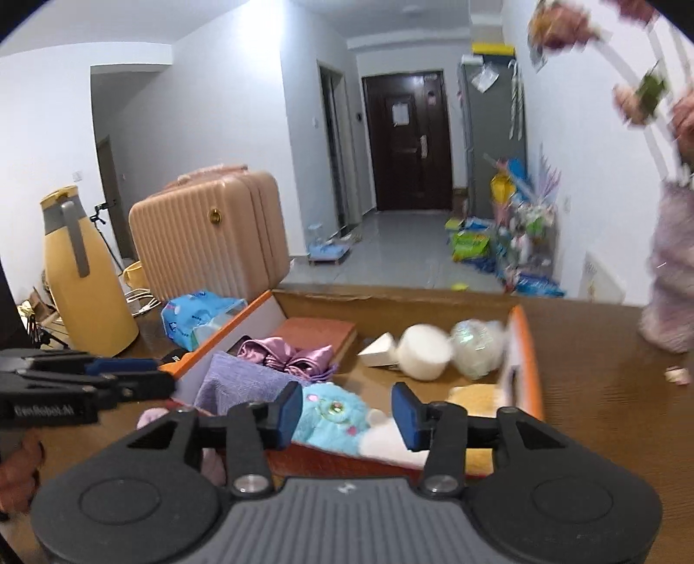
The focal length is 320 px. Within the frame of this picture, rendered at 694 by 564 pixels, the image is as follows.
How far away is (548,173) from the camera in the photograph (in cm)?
164.2

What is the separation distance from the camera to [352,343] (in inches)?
16.28

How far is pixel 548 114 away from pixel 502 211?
2.959 ft

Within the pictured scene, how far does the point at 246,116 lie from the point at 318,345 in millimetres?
2849

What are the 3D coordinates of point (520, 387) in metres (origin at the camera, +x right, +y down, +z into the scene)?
(0.149, 0.064, 0.247)

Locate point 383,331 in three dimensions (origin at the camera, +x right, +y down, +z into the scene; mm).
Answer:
(43, 23, 400)

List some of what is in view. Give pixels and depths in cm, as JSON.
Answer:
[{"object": "fluffy blue plush toy", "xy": [334, 414], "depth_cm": 26.1}]

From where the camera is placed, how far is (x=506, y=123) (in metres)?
2.154

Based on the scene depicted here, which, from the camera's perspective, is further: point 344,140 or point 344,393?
point 344,140

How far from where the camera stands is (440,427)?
8.3 centimetres

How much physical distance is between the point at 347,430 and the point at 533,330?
314 mm

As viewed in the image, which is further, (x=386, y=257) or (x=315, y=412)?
(x=386, y=257)

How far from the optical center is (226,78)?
7.393 ft

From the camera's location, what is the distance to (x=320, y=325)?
0.416 m

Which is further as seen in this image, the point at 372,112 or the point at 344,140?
the point at 372,112

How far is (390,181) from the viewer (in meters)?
4.391

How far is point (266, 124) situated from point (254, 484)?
296.4 cm

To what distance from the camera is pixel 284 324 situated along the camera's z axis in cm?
42.9
